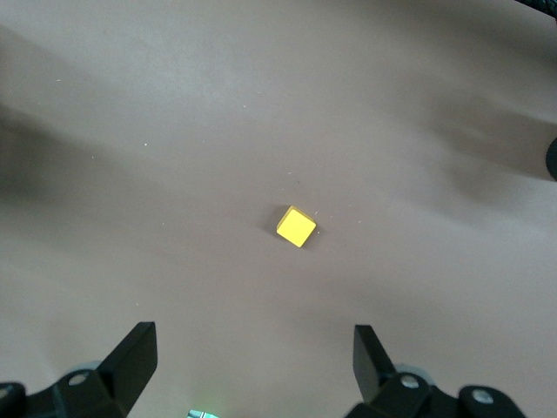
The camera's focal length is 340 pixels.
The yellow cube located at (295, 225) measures 5.4 centimeters across.
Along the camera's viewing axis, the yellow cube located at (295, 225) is 57.6 centimeters out.
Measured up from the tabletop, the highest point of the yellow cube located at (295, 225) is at 4.9 centimeters.
